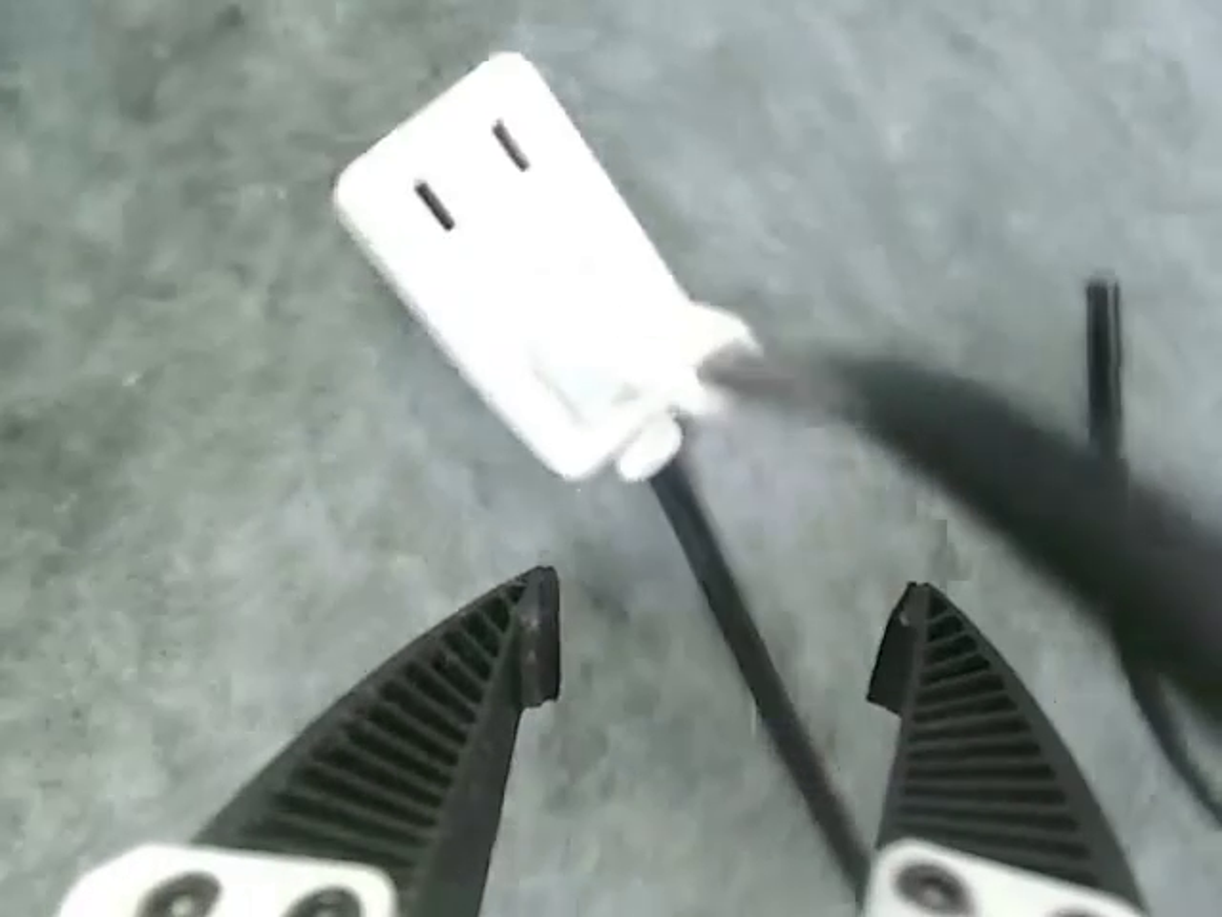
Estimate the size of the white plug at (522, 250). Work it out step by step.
True span ≈ 5.6 cm
Edges: (414, 117), (680, 442)
Span in the image = √((680 - 414)² + (442 - 117)²) = 420 px
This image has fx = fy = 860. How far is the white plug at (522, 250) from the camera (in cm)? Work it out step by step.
Distance = focal length · true span / span in the image = 860 · 5.6 / 420 = 11.5 cm
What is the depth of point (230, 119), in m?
0.122
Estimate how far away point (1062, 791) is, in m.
0.083
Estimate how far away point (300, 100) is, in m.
0.124
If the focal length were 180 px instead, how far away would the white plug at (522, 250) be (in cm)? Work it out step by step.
Distance = focal length · true span / span in the image = 180 · 5.6 / 420 = 2.4 cm
